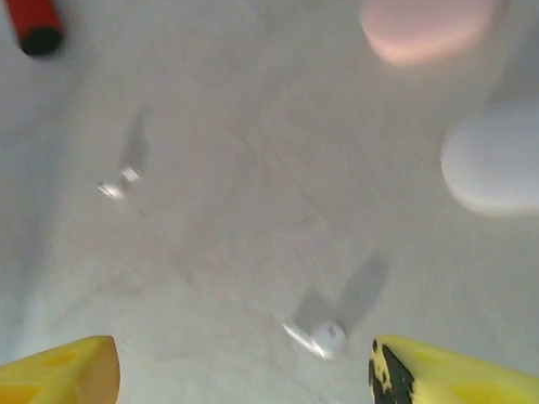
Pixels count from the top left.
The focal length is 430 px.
Q1. Asked which side of the red cylinder at [31, 11] the white earbud at [325, 341] is on, which answer would be the truth, left or right?
A1. Right.

Q2. A robot computes the horizontal offset from the red cylinder at [31, 11] to the white earbud at [325, 341] in image pixels, with x increasing rightward. Is that offset negative or positive?
A2. Positive.

Q3. Reading the picture upward from its lower edge, which comes last, the red cylinder at [31, 11] or the white earbud at [325, 341]?
A3. The red cylinder.

Q4. Cropping in from just one edge, from which edge, top or bottom, would the white earbud at [325, 341] survive longer than the red cylinder at [31, 11]?
A4. Top.

